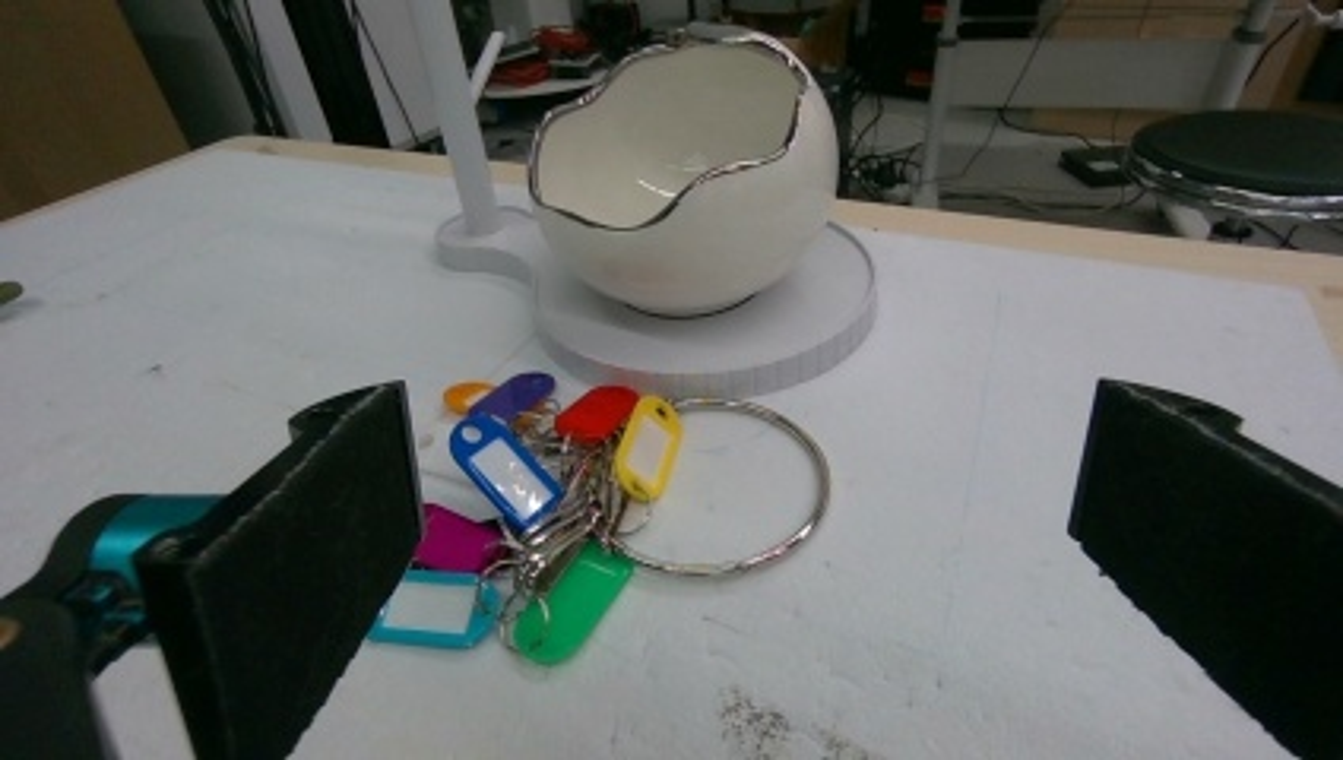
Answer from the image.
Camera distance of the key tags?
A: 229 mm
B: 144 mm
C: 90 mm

A

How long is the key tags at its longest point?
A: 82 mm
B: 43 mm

B

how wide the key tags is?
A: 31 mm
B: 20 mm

B

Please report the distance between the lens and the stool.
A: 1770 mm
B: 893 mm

B

